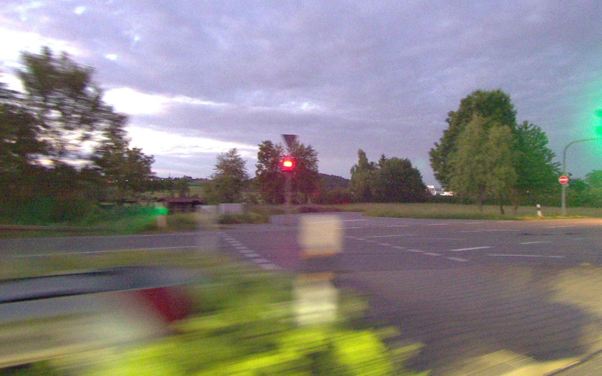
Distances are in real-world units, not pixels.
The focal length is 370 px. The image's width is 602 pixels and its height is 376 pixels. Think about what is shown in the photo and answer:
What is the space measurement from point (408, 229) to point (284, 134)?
24.4 ft

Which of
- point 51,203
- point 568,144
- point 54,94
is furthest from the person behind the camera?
point 568,144

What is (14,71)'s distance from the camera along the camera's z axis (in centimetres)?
1393

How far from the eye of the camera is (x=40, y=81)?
1393cm

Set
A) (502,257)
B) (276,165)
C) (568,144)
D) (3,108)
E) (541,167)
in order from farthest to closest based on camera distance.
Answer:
(276,165) > (541,167) > (568,144) > (3,108) > (502,257)

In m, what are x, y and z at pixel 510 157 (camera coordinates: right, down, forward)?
(17.65, -2.49, 30.20)

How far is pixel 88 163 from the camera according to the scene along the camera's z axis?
53.8 ft

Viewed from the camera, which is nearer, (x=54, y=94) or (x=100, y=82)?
(x=54, y=94)

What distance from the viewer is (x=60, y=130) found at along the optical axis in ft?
56.0

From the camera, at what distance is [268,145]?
79650mm

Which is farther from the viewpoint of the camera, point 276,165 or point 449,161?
point 276,165

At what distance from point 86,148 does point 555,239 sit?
774 inches

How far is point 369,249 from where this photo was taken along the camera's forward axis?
9504 millimetres

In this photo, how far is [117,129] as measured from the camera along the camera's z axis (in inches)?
657

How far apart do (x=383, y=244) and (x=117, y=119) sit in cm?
1248

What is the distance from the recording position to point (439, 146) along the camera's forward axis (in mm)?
37506

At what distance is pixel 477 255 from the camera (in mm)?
8295

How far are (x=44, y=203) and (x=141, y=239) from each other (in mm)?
6480

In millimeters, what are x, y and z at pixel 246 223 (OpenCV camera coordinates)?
(-2621, 1634, 17894)

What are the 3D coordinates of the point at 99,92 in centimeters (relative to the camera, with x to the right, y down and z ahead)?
(-893, -410, 1658)

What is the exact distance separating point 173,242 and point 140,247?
1229 mm

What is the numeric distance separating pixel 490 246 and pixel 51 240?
496 inches

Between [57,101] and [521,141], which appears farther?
[521,141]
